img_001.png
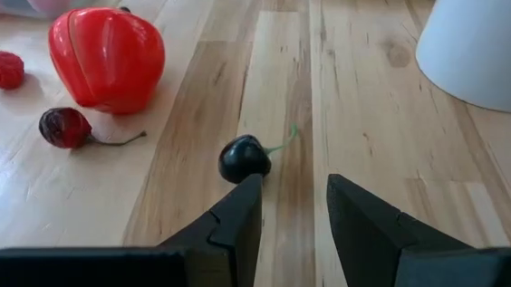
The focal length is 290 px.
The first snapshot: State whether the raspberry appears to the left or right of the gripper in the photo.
left
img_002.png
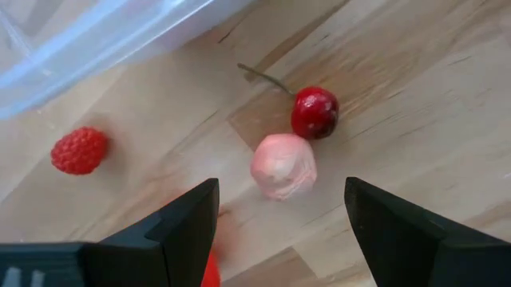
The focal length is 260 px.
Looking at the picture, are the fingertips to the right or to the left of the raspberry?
right
